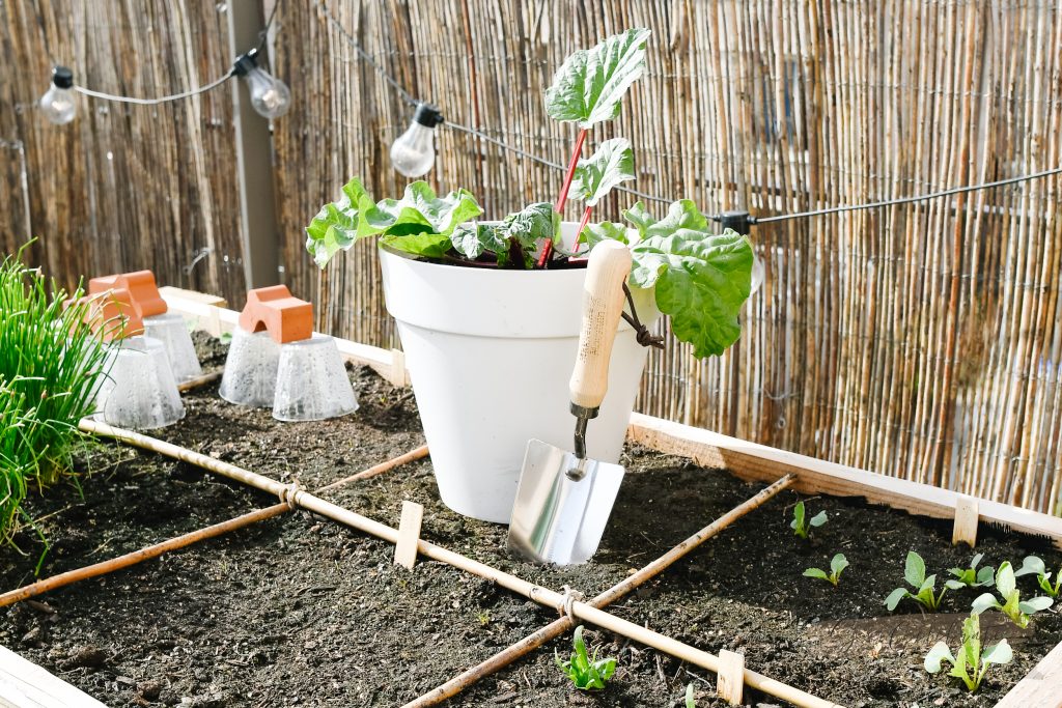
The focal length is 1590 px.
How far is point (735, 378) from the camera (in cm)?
190.2
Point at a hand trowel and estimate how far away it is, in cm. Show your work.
Position in the image: (576, 477)
Edges: (550, 560), (617, 241)
Size in pixels = sqrt((617 - 550)^2 + (560 - 241)^2) = 326 px
True size: about 27.1 cm
Depth = focal length * true size / size in pixels = 1590 * 27.1 / 326 = 132.2 cm
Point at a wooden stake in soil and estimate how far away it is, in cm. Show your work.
Position in the image: (408, 534)
Edges: (404, 568), (413, 501)
Size in pixels = sqrt((413 - 404)^2 + (568 - 501)^2) = 68 px
True size: about 5.6 cm
Depth = focal length * true size / size in pixels = 1590 * 5.6 / 68 = 130.9 cm
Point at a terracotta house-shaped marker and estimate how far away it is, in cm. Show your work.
Position in the image: (135, 291)
Edges: (92, 278), (165, 303)
Size in pixels = sqrt((165 - 92)^2 + (303 - 278)^2) = 77 px
True size: about 8.1 cm
Depth = focal length * true size / size in pixels = 1590 * 8.1 / 77 = 167.3 cm
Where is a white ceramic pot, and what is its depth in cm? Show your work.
Position in the image: (500, 370)
Edges: (382, 248), (591, 457)
Size in pixels = sqrt((591 - 382)^2 + (457 - 248)^2) = 296 px
True size: about 25.4 cm
Depth = focal length * true size / size in pixels = 1590 * 25.4 / 296 = 136.4 cm
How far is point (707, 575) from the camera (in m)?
1.294
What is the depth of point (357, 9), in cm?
209.3
